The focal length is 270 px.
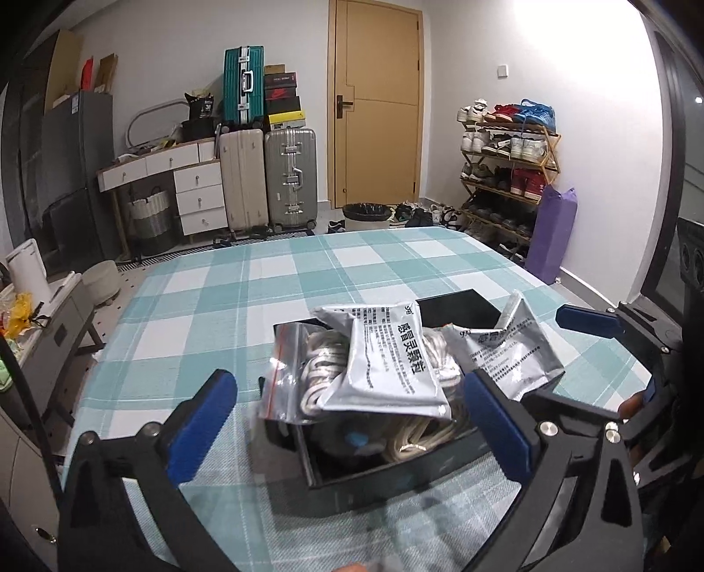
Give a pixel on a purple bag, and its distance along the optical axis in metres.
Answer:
(549, 232), 1.085 metres

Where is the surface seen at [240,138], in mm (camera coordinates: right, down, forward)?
(-710, -993, 1433)

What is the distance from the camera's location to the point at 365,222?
122.4 centimetres

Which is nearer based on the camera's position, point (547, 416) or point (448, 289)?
point (547, 416)

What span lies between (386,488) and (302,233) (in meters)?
1.817

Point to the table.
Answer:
(247, 299)

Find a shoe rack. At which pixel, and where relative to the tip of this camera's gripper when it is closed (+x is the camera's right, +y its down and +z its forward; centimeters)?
(505,167), offset (100.4, -84.6, 127.6)

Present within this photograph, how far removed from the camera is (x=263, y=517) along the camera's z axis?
12.3cm

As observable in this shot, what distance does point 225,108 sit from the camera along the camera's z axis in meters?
1.324

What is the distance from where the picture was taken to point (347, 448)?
124 millimetres

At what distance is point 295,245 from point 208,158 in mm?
1502

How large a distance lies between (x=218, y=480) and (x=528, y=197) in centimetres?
162.8

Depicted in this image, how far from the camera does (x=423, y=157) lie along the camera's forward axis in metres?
2.372

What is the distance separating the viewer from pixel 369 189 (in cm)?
241.9

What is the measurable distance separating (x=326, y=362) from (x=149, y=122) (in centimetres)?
239.6

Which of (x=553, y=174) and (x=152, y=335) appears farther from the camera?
(x=553, y=174)

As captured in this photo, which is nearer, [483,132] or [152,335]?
[152,335]

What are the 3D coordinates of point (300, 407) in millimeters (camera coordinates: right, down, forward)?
(-25, 56, 123)

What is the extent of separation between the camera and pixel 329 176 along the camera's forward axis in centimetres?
223.6

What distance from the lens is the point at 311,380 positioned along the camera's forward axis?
13.2 centimetres

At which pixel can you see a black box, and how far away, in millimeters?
(457, 303), 227 millimeters

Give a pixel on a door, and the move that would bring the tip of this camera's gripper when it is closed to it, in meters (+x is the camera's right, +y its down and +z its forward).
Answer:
(374, 105), offset (0.212, -1.698, 1.850)
